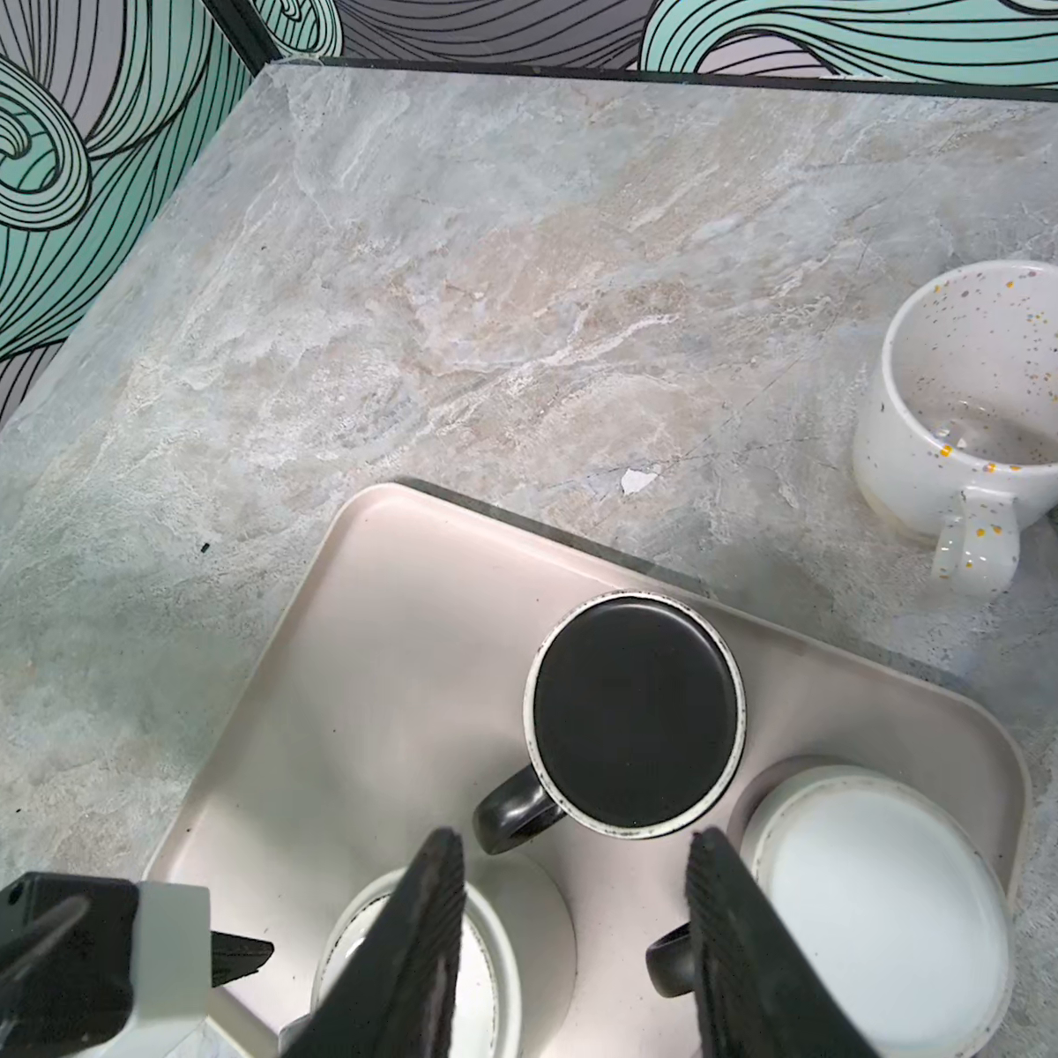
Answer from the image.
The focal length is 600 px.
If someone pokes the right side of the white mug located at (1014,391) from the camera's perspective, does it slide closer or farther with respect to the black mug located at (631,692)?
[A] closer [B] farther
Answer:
A
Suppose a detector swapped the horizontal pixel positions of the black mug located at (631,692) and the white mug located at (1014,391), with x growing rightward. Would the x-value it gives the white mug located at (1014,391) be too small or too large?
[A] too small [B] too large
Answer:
A
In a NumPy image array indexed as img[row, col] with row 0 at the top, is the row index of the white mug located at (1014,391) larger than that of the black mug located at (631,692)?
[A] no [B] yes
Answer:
A
